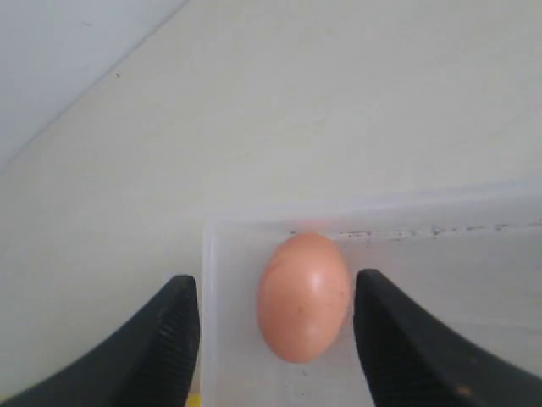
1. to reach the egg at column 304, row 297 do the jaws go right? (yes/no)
Yes
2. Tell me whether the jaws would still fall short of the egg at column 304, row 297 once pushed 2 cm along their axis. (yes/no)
Yes
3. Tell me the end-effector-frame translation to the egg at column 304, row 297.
Right by 1.3 cm, down by 3.0 cm, forward by 4.5 cm
